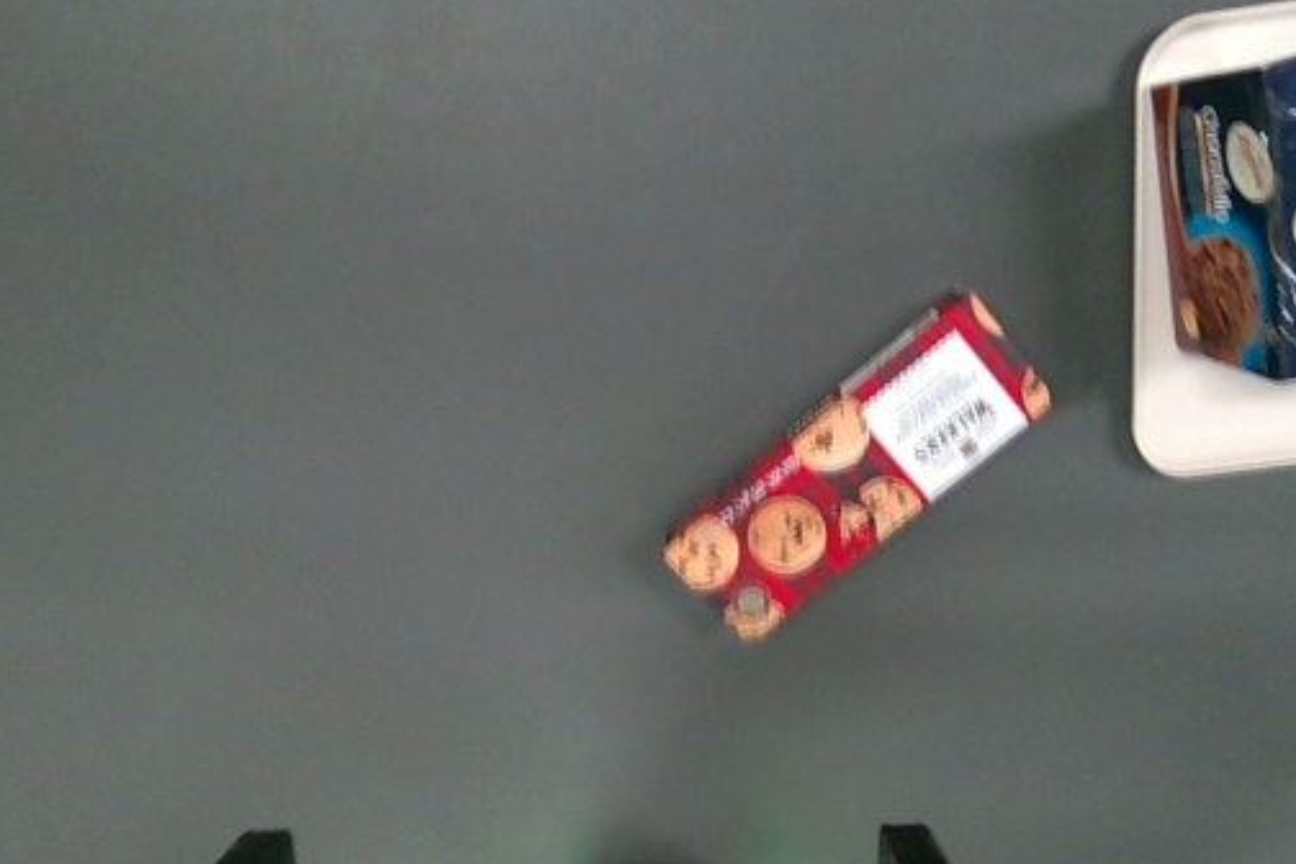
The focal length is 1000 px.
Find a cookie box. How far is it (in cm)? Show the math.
Pixel: (950, 392)
Endpoints: (700, 592), (1009, 344)
Span in the image = sqrt((1009 - 700)**2 + (592 - 344)**2) = 396 px
Actual span ~ 22.5 cm
Depth = focal length * actual span / span in the image = 1000 * 22.5 / 396 = 56.8 cm
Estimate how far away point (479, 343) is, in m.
0.593
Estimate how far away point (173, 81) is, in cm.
55.1
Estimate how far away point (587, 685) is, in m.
0.656
